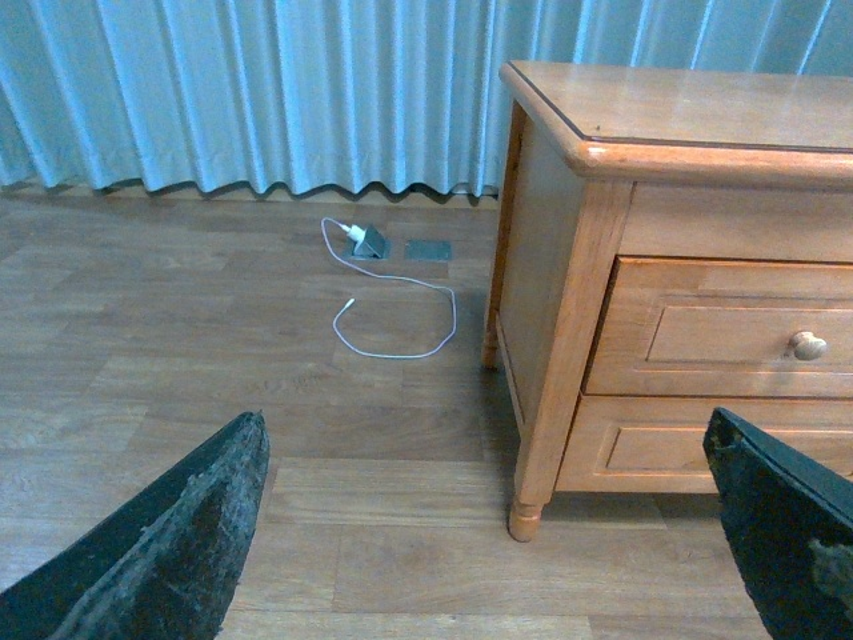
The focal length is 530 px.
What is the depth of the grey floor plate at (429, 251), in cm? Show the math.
Physical span ≈ 11.9 cm
Edges: (405, 249), (450, 251)
Span in the image = sqrt((450 - 405)^2 + (251 - 249)^2) = 45 px
Distance = focal length * physical span / span in the image = 530 * 11.9 / 45 = 140.2 cm
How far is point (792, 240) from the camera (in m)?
0.427
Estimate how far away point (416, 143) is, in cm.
159.4
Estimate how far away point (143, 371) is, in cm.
96.0
